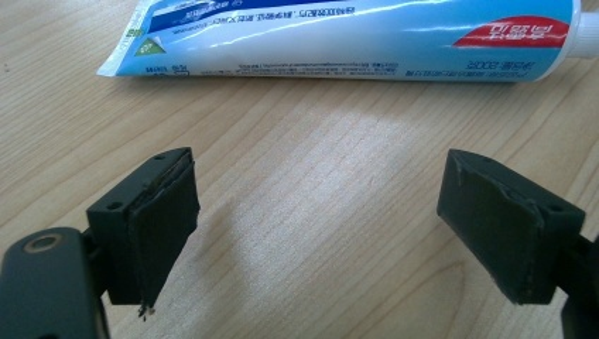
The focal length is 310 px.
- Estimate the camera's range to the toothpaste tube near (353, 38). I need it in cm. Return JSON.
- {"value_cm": 11.9}
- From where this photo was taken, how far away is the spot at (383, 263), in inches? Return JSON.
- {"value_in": 4.2}
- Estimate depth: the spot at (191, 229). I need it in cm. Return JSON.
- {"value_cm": 9.7}
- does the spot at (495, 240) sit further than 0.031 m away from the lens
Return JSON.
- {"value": true}
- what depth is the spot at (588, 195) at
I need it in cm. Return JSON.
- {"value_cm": 11.6}
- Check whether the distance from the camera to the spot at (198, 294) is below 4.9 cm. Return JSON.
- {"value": false}
